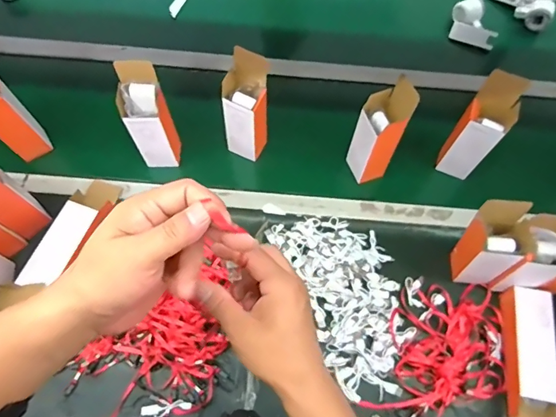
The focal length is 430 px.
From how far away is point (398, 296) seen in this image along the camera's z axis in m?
0.797

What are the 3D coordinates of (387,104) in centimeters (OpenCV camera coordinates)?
(19.2, -18.2, 74.7)

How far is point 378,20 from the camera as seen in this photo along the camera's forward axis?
3.928 ft

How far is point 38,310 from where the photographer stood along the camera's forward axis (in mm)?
298

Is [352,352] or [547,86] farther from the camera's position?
[547,86]

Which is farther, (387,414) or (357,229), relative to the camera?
(357,229)

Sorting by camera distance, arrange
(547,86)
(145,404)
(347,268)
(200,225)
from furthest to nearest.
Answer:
1. (547,86)
2. (347,268)
3. (145,404)
4. (200,225)

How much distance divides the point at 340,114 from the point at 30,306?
0.828 m

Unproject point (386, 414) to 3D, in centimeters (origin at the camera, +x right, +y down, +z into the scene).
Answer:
(18.2, 34.4, 73.2)

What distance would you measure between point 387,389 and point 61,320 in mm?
588

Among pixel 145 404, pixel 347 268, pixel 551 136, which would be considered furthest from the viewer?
pixel 551 136

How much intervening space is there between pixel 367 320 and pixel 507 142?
72.3cm

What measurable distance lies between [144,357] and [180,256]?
47.9 cm

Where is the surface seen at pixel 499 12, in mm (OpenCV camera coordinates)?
(584, -517, 1115)

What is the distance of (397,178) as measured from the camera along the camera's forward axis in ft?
4.075

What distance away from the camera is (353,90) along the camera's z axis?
98.1 centimetres

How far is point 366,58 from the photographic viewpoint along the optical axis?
1269mm

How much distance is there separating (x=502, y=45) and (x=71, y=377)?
1.257 meters

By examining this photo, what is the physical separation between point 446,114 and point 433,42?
229 millimetres

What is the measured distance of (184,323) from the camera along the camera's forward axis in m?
0.724

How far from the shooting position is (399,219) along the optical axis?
864 millimetres

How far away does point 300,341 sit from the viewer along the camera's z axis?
1.228 ft

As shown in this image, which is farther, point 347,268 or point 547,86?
point 547,86
